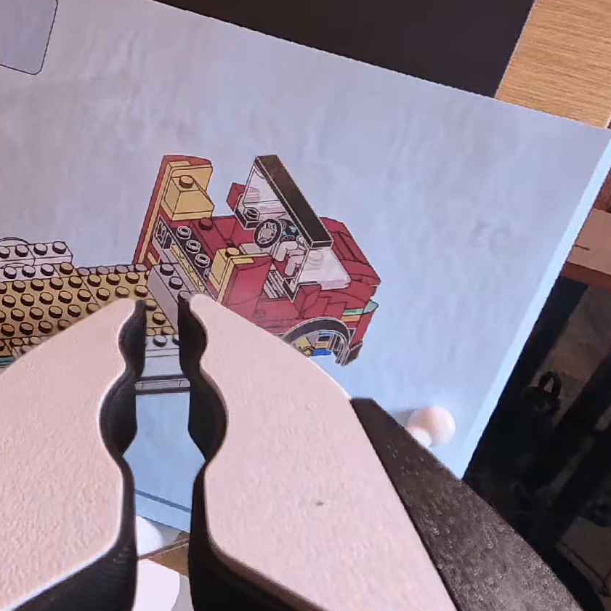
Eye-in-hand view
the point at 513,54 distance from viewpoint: 6.0 in.
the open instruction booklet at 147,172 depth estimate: 5.7 in.
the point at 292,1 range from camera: 5.8 in.
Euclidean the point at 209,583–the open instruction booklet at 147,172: 4.1 in.
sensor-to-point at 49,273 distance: 5.7 in.
